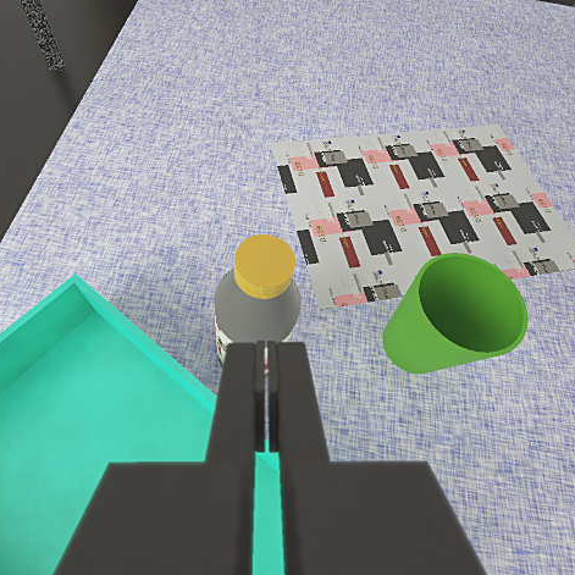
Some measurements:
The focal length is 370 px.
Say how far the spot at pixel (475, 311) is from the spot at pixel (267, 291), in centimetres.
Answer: 20
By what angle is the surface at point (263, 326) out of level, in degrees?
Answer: 66
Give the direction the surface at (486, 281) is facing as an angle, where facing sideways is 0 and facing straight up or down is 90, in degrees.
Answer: 8
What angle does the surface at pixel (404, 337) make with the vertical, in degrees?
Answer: 8
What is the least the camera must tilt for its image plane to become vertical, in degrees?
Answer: 61
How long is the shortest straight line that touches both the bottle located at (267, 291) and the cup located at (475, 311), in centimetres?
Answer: 8
